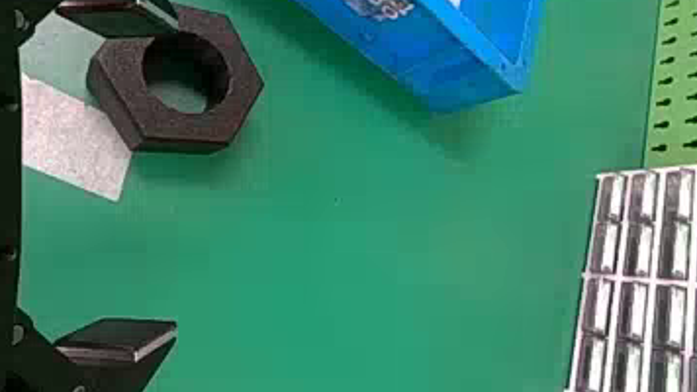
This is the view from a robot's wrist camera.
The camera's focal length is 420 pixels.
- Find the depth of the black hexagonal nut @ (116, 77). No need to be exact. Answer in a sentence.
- In camera coordinates, the black hexagonal nut @ (116, 77) has a depth of 23 centimeters.
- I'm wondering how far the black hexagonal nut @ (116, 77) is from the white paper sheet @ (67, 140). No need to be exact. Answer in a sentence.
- The distance of the white paper sheet @ (67, 140) from the black hexagonal nut @ (116, 77) is about 6 centimeters.
